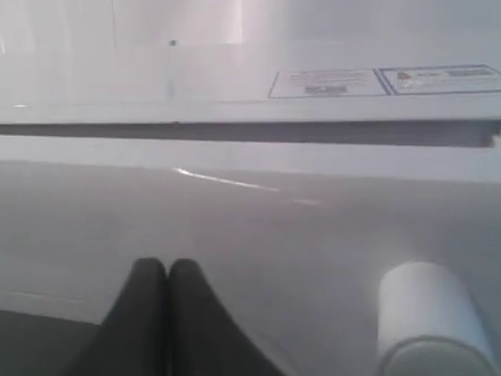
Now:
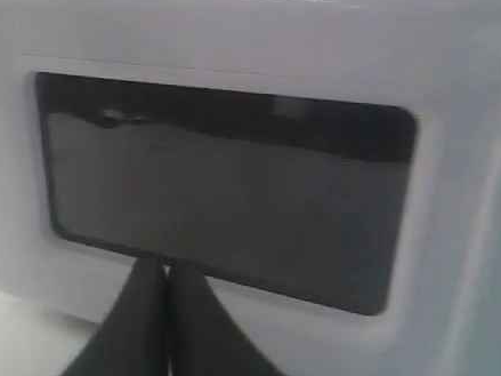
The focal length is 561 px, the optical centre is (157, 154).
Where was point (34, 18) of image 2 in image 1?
out of view
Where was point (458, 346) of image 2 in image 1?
out of view
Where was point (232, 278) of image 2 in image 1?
out of view
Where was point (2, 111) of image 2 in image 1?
out of view
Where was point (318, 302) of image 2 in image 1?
out of view
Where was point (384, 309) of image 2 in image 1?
out of view
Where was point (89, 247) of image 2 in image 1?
out of view
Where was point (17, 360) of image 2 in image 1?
out of view
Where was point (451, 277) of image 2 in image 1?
out of view
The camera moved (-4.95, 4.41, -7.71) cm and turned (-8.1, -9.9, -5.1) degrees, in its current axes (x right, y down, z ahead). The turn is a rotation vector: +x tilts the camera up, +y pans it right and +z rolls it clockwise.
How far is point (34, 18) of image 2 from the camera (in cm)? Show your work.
Same point in image 1: out of view, so can't triangulate
Depth ≈ 33.3 cm
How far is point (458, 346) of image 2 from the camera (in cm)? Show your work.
Same point in image 1: out of view, so can't triangulate
Depth ≈ 26.0 cm
